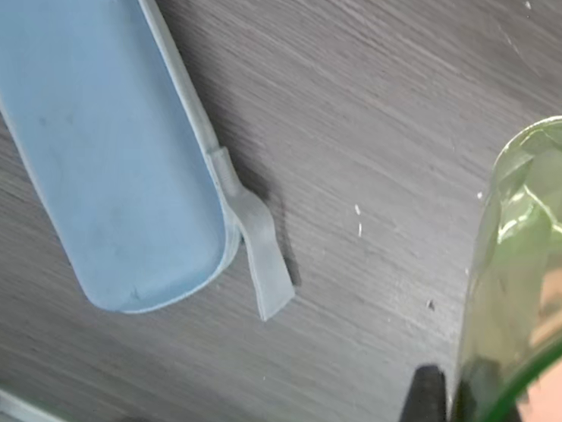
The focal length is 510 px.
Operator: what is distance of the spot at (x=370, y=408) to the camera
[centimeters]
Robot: Somewhere near 32.3 centimeters.
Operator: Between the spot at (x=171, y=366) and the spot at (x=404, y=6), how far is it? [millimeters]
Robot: It's about 233 millimeters.
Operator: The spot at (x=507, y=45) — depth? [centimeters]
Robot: Roughly 24.4 centimeters from the viewpoint.
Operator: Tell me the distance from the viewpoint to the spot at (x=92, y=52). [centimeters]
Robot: Its depth is about 26.6 centimeters.
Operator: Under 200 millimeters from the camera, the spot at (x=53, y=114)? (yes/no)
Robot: No.
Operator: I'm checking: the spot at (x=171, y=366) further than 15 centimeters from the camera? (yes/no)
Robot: Yes.
